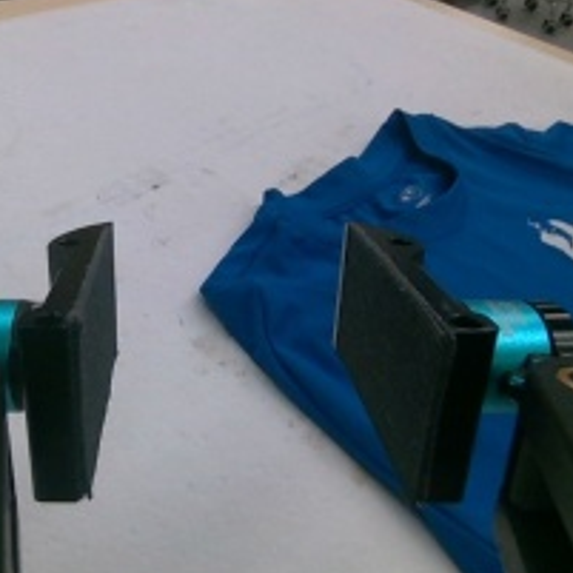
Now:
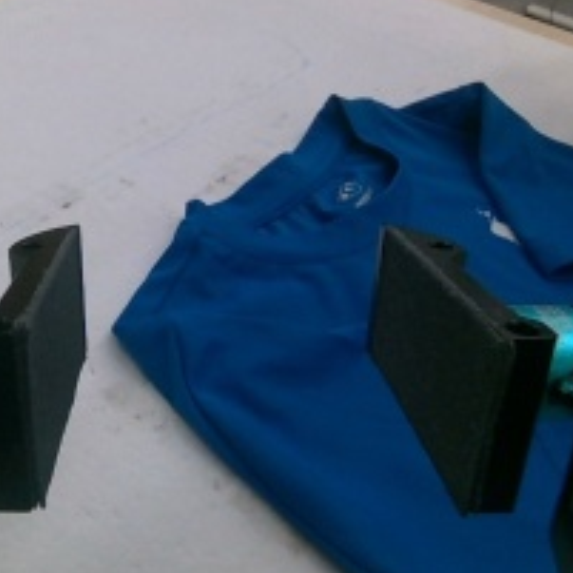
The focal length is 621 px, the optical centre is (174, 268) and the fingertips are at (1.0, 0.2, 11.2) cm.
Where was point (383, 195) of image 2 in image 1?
[441, 200]
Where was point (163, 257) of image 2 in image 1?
[244, 235]
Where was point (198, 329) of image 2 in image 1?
[278, 293]
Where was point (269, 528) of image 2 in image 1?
[336, 462]
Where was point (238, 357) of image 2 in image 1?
[311, 320]
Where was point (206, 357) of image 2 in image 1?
[285, 318]
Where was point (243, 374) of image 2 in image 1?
[316, 335]
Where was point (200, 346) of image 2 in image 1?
[280, 308]
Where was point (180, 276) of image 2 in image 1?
[259, 253]
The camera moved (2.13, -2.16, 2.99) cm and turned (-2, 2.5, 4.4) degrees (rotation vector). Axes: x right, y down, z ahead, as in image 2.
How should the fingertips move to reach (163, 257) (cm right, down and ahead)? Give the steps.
Match in image 1: (244, 235)
Lens distortion: small
Without the rotation = (244, 235) rotated by (2, -2.5, -4.4) degrees = (213, 209)
Parallax in x = 213 - 163 = 50 px
Pixels from centre = 213 - 174 = 39 px
Depth = (focal length * move right - pixels from centre * move ahead) / parallax = (621 * 2.13 - 39 * 2.99) / 50 = (1322.73 - 116.61) / 50 = 1206.12 / 50 = 24.1 cm
Right of the camera = (x - centre x) * depth / focal length = (163 - 174) * 24.1 / 621 = -0.4 cm
Down from the camera = (y - centre y) * depth / focal length = (257 - 268) * 24.1 / 621 = -0.4 cm
Offset = (right, down, depth) - fingertips = (-0.4, -0.4, 24.1) - (1.0, 0.2, 11.2) = (-1.4, -0.6, 12.9) cm
Between the fingers? no
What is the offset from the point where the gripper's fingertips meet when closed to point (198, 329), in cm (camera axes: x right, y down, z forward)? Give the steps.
Match in image 1: (278, 293)
Lens distortion: small
Without the rotation = (278, 293) rotated by (2, -2.5, -4.4) degrees = (251, 264)
Parallax in y = 264 - 329 = -65 px
Pixels from centre = 264 - 268 = -4 px
Depth = (focal length * move down - pixels from centre * move ahead) / parallax = (621 * (-2.16) - (-4) * 2.99) / (-65) = (-1341.36 - (-11.96)) / (-65) = -1329.4 / (-65) = 20.5 cm
Right of the camera = (x - centre x) * depth / focal length = (198 - 174) * 20.5 / 621 = 0.8 cm
Down from the camera = (y - centre y) * depth / focal length = (329 - 268) * 20.5 / 621 = 2.0 cm
Offset = (right, down, depth) - fingertips = (0.8, 2.0, 20.5) - (1.0, 0.2, 11.2) = (-0.2, 1.8, 9.3) cm
Between the fingers? no
